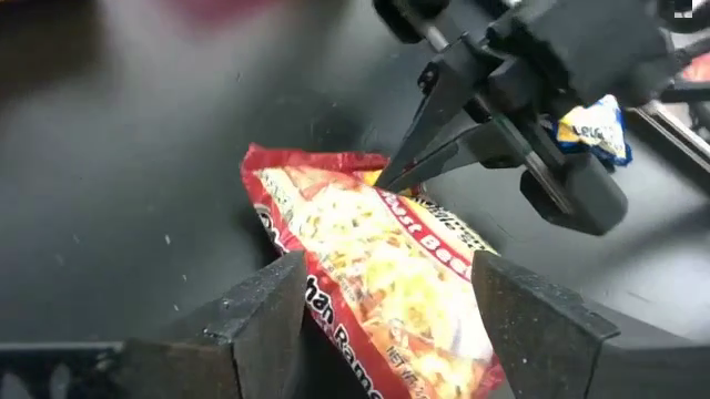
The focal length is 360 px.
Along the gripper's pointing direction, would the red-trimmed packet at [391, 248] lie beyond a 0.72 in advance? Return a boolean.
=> true
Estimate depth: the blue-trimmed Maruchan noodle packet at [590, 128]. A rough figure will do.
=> That's 13 in.
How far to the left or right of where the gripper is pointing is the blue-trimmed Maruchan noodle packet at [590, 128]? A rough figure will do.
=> Maybe 8 in to the right.
